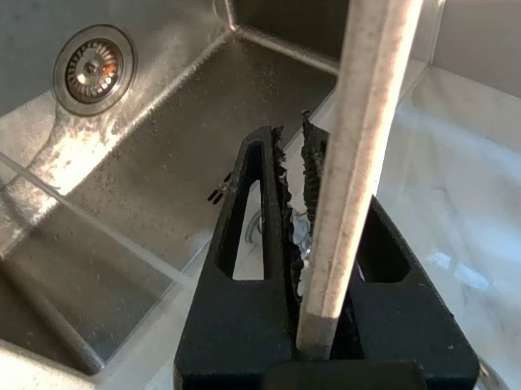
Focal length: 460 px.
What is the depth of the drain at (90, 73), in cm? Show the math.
True span: about 11.3 cm
Endpoints: (61, 103), (126, 38)
Apparent span = sqrt((126 - 61)^2 + (103 - 38)^2) = 92 px
Depth = focal length * true span / apparent span = 460 * 11.3 / 92 = 56.5 cm
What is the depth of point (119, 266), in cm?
54.0
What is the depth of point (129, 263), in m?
0.539
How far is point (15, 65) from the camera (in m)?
0.470
